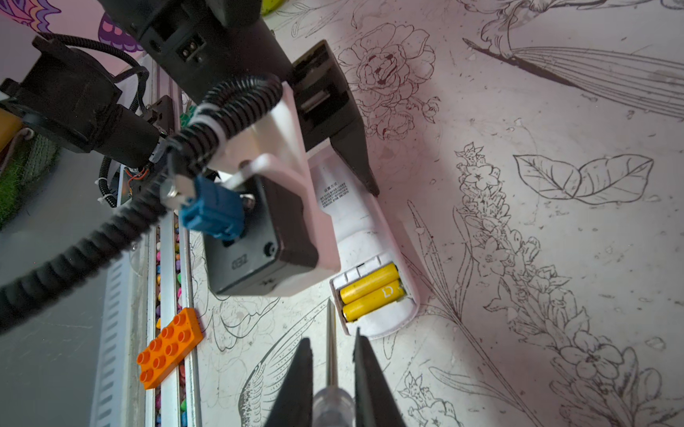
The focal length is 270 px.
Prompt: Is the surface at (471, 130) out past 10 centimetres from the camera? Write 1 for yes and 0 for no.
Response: 1

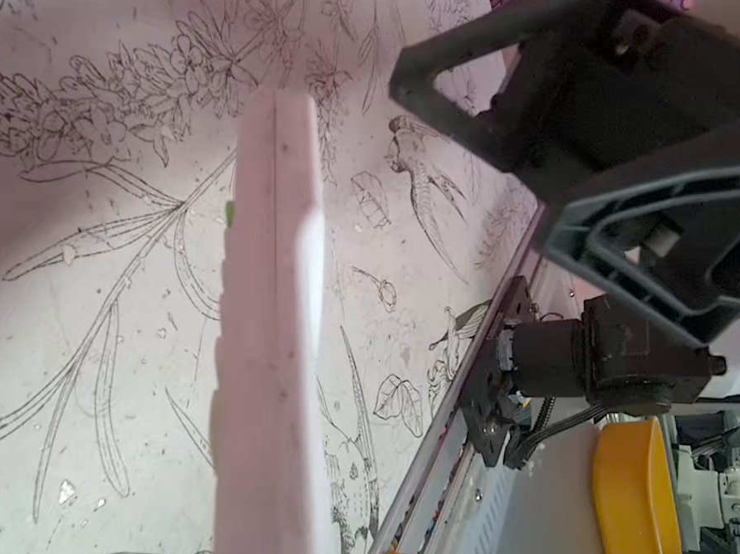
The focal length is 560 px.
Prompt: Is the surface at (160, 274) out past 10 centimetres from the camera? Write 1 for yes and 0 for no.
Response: 1

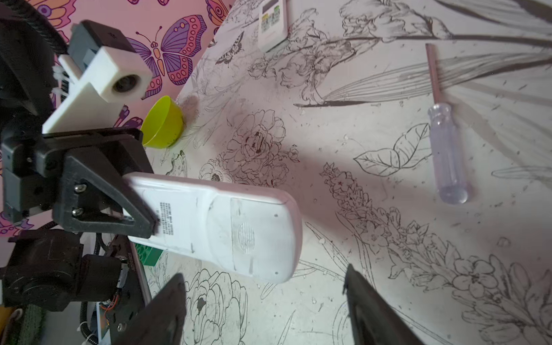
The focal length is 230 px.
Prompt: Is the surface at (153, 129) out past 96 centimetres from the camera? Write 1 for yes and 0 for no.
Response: 0

